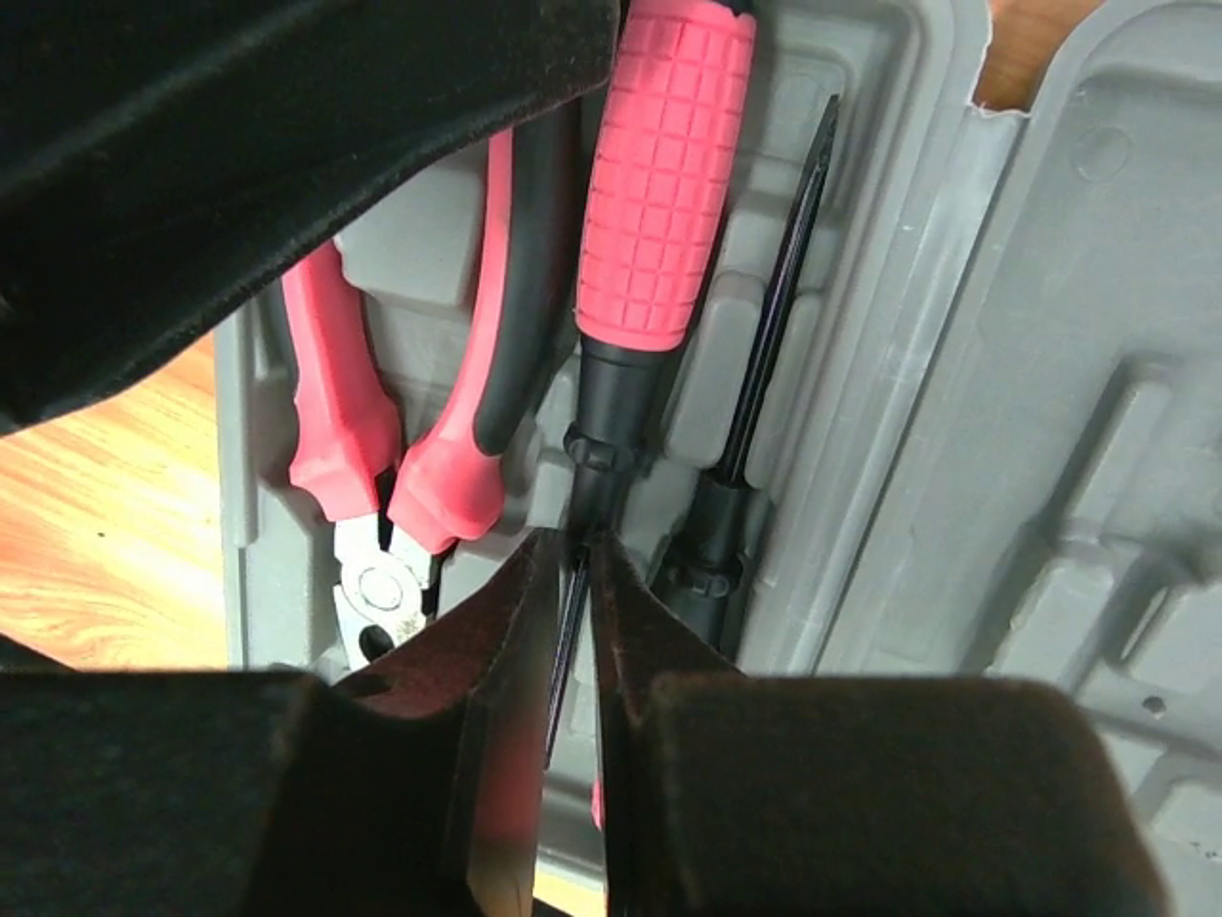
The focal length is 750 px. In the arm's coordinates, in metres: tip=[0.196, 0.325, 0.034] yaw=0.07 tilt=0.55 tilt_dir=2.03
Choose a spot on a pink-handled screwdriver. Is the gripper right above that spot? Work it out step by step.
Pink-handled screwdriver: at (659, 172)
Going straight down, the gripper lands at: (576, 546)
Gap right in the image ≈ 0.016 m
Gap up in the image ≈ 0.071 m
Image right, in the arm's axes = (cos(yaw), sin(yaw)) = (cos(0.07), sin(0.07)) = (0.998, 0.070)
Image up, in the arm's axes = (-sin(yaw), cos(yaw)) = (-0.070, 0.998)
Move = gap right × image right + gap up × image up = 0.016 × (0.998, 0.070) + 0.071 × (-0.070, 0.998) = (0.011, 0.072) m
Target = tip + move = (0.196, 0.325) + (0.011, 0.072) = (0.207, 0.397) m
Length of the move = √(0.011² + 0.072²) = 0.073 m
Lined up (within 0.02 m)? 0.073 ≥ 0.02, so no
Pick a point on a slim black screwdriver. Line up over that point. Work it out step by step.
Slim black screwdriver: at (774, 325)
Going straight down, the gripper lands at: (576, 546)
Gap right in the image ≈ 0.035 m
Gap up in the image ≈ 0.046 m
Image right, in the arm's axes = (cos(yaw), sin(yaw)) = (cos(0.07), sin(0.07)) = (0.998, 0.070)
Image up, in the arm's axes = (-sin(yaw), cos(yaw)) = (-0.070, 0.998)
Move = gap right × image right + gap up × image up = 0.035 × (0.998, 0.070) + 0.046 × (-0.070, 0.998) = (0.032, 0.048) m
Target = tip + move = (0.196, 0.325) + (0.032, 0.048) = (0.228, 0.373) m
Length of the move = √(0.032² + 0.048²) = 0.058 m
Lined up before the move (within 0.02 m)? 0.058 ≥ 0.02, so no
